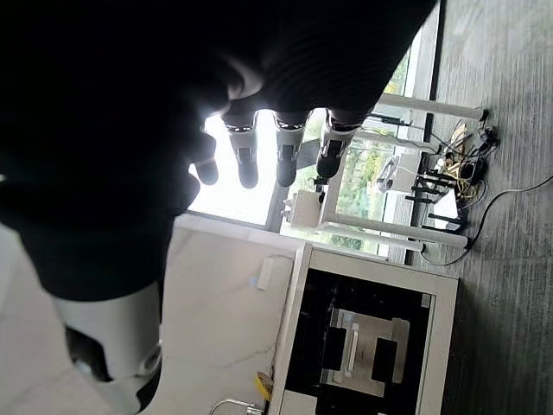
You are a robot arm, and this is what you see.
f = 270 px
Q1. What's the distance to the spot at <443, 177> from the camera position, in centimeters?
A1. approx. 136.7 centimeters

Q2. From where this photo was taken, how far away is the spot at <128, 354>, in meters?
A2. approx. 0.072 meters

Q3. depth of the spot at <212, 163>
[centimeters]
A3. approx. 14.1 centimeters

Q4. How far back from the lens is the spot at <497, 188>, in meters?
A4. approx. 1.059 meters

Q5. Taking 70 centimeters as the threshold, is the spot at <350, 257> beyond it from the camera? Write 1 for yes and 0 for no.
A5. 1

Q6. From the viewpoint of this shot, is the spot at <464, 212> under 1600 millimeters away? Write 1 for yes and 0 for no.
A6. 1

